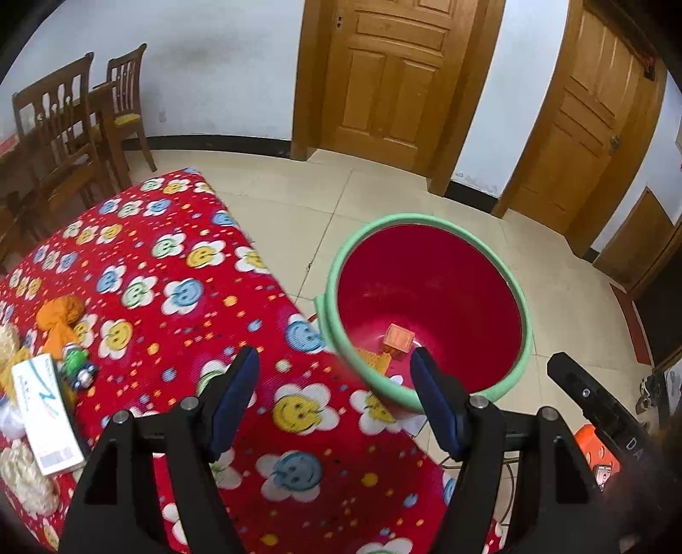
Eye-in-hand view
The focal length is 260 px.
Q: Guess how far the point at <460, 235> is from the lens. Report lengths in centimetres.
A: 32.4 cm
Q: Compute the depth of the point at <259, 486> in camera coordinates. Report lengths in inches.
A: 4.5 in
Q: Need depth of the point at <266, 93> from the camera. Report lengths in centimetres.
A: 121.9 cm
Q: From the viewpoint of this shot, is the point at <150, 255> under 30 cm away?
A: yes
